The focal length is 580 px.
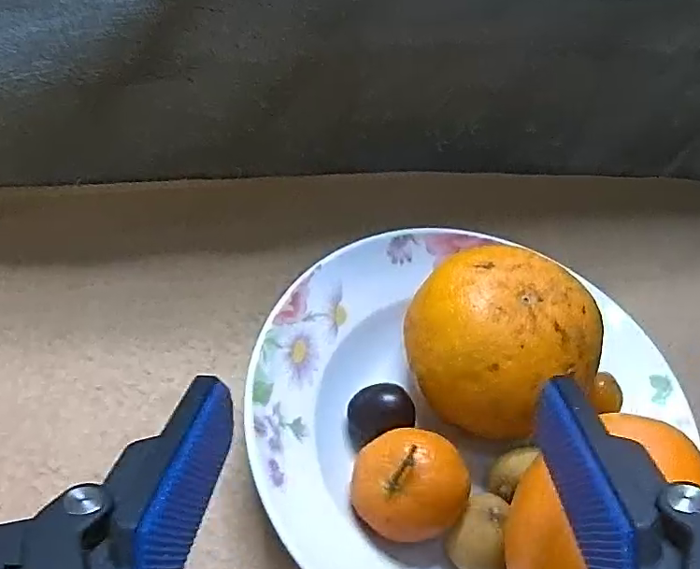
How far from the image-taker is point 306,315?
0.201 metres

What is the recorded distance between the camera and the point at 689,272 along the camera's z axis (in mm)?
314

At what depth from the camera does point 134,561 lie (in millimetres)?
70

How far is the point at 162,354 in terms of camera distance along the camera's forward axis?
0.203 m

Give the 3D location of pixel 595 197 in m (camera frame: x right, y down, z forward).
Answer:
(0.150, -0.052, 0.326)

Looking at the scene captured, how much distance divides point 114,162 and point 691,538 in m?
0.219

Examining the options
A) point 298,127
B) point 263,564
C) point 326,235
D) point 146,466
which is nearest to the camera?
point 146,466

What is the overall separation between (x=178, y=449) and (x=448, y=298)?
0.118 meters

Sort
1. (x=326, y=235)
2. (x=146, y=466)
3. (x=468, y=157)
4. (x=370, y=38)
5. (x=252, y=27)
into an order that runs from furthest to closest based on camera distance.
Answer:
(x=468, y=157)
(x=326, y=235)
(x=370, y=38)
(x=252, y=27)
(x=146, y=466)

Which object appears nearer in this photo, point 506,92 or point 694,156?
point 506,92

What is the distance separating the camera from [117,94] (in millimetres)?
185

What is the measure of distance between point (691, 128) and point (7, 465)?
1.377 ft

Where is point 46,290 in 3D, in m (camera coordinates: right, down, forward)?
(-0.119, 0.004, 0.204)

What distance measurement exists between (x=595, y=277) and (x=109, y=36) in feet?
0.844

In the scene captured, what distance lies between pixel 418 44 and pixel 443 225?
0.090 m

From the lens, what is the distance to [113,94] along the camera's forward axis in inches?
7.28

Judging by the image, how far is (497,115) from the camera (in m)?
0.272

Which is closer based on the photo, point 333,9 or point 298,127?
point 333,9

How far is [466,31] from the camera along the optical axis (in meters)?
0.224

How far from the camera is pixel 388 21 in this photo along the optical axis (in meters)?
0.206

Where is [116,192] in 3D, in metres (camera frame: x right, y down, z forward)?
(-0.098, -0.037, 0.224)

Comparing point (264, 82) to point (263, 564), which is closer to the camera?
point (263, 564)

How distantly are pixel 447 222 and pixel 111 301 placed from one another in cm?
16.0
